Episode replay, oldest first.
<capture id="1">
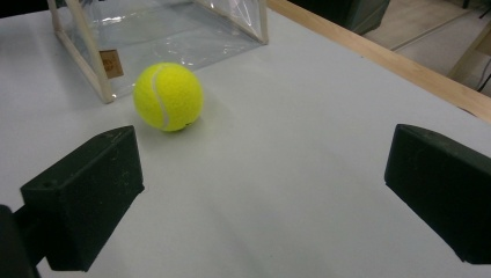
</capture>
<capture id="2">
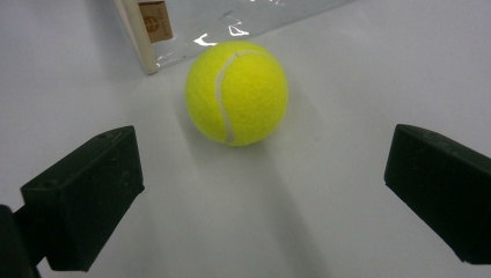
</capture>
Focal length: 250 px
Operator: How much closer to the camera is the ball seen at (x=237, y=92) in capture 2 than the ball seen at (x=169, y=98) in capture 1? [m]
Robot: 0.085
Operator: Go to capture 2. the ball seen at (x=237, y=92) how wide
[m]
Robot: 0.060
